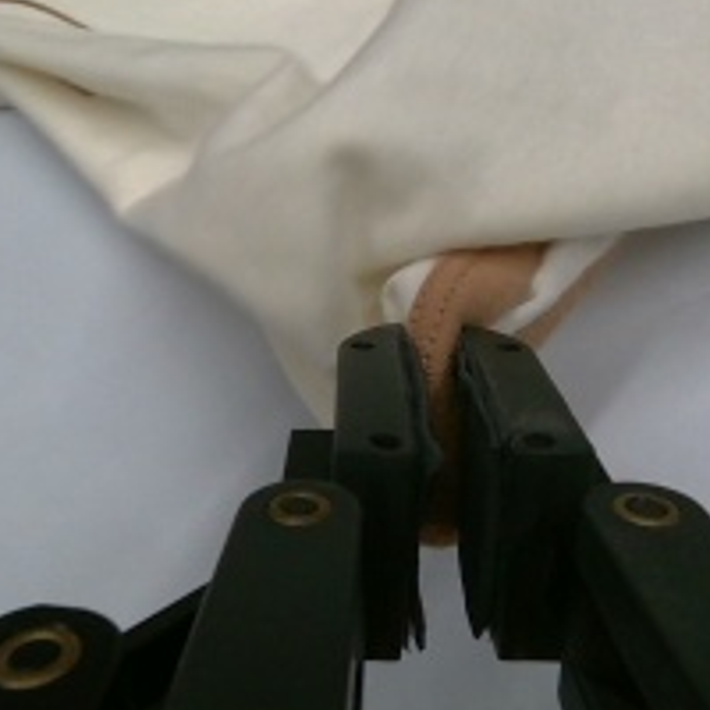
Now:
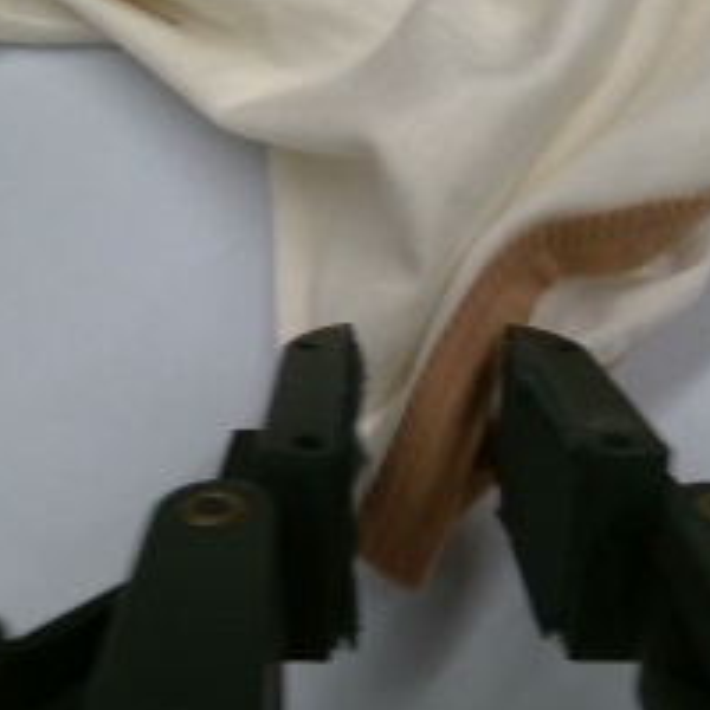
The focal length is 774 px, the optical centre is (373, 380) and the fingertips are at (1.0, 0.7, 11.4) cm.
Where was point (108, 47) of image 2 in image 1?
[18, 113]
